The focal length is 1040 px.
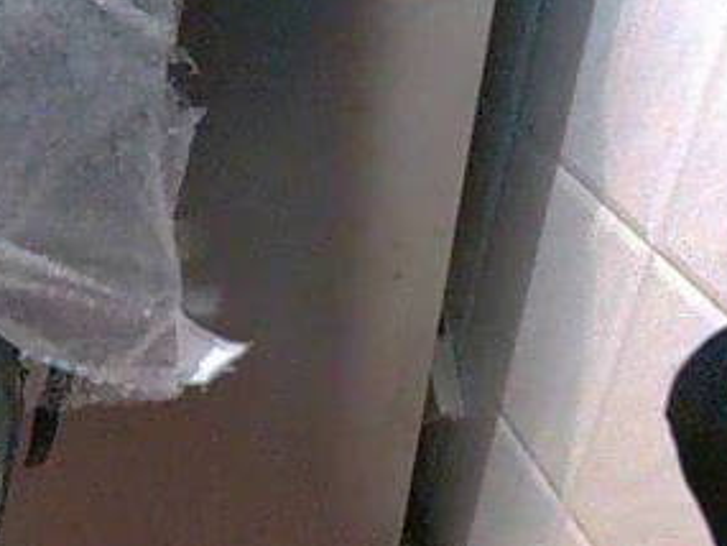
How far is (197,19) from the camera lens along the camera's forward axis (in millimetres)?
527

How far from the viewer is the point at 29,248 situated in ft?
1.623

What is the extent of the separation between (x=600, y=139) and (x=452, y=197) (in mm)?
103

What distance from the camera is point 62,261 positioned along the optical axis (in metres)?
0.507

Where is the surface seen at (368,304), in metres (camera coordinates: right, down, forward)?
(0.003, 0.021, 0.683)

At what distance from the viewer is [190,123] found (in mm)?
542

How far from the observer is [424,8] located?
58.0 cm

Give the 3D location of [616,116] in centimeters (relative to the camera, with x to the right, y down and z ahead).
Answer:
(15.6, -9.7, 66.1)

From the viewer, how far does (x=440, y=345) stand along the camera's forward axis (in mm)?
851

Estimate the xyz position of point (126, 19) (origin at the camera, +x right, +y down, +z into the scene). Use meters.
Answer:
(-0.112, -0.120, 0.483)

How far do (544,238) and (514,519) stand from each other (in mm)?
233

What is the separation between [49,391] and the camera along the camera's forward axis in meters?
0.529

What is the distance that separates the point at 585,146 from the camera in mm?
694

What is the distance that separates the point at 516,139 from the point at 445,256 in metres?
0.129

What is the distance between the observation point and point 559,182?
0.724 meters
